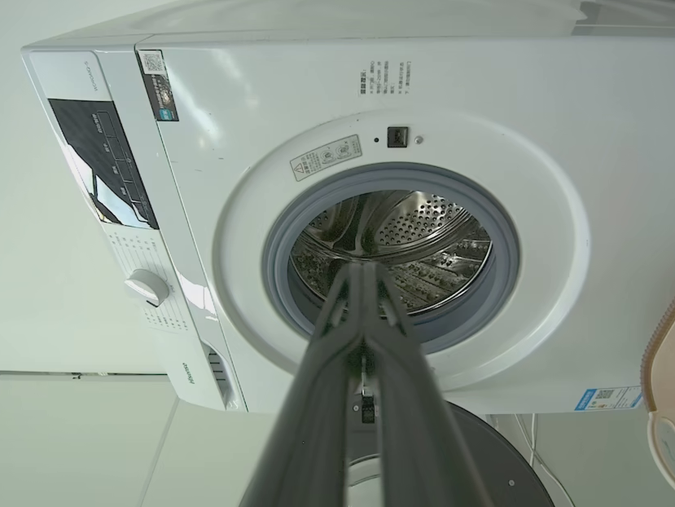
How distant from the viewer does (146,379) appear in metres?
1.527

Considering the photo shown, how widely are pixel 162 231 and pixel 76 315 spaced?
45.34 inches

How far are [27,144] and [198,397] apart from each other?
2.688 feet

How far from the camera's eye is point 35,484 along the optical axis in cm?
125.5

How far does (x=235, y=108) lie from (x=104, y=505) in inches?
51.72

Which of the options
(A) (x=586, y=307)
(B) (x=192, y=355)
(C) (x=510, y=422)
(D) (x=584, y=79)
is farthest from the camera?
(C) (x=510, y=422)

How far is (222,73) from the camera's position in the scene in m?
0.378

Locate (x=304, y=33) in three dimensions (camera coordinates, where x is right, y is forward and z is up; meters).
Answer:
(-0.031, 0.373, 0.203)

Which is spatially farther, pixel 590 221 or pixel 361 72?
pixel 590 221

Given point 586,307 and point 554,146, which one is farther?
point 586,307

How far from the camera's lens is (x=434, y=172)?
454mm

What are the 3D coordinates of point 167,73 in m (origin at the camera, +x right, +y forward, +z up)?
(-0.158, 0.381, 0.167)

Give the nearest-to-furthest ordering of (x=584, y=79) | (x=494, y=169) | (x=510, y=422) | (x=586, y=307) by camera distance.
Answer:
(x=584, y=79)
(x=494, y=169)
(x=586, y=307)
(x=510, y=422)

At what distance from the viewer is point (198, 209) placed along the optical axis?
0.471 metres

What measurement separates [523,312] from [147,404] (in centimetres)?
134.9

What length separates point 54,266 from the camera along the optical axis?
127.7cm

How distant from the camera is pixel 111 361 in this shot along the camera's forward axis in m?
1.540

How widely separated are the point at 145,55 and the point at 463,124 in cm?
30.9

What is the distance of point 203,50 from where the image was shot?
36.6cm

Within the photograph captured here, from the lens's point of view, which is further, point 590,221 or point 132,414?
point 132,414

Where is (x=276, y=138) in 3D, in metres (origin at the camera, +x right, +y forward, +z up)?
(-0.062, 0.413, 0.116)

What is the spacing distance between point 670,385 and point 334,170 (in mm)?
514

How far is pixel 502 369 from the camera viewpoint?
63.0 cm
